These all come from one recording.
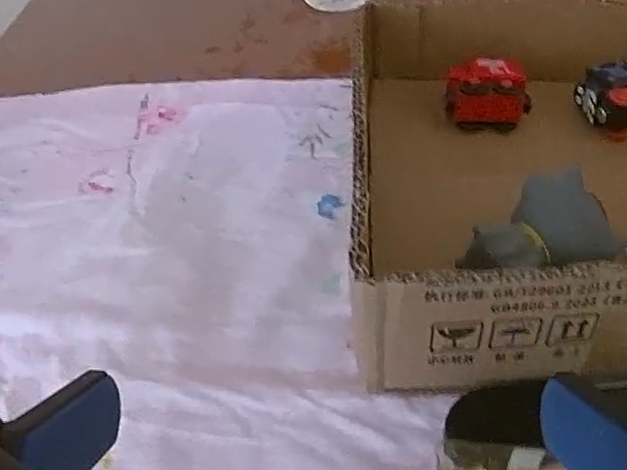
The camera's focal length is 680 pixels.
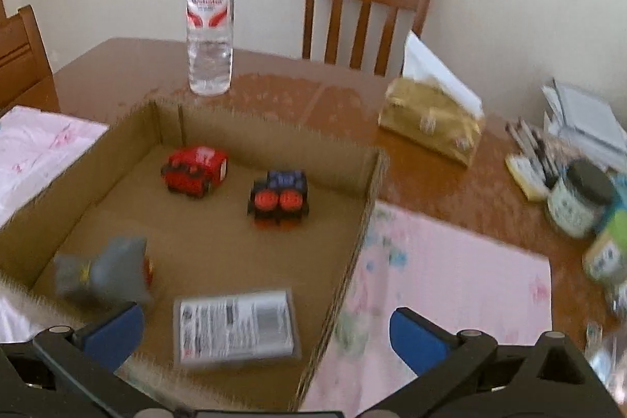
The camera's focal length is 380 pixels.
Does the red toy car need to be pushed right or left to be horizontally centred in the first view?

left

